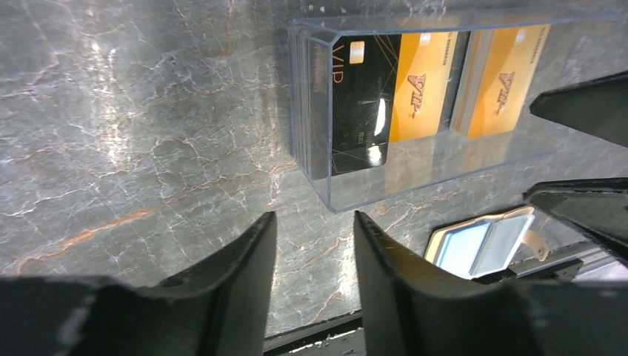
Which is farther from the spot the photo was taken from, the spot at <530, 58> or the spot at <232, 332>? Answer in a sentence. I think the spot at <530, 58>.
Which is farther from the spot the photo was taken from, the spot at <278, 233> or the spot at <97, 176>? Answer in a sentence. I think the spot at <278, 233>.
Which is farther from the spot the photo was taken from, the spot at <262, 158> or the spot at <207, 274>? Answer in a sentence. I think the spot at <262, 158>.
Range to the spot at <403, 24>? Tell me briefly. Close to 8.1 inches.
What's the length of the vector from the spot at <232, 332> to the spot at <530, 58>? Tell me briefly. approx 10.8 inches
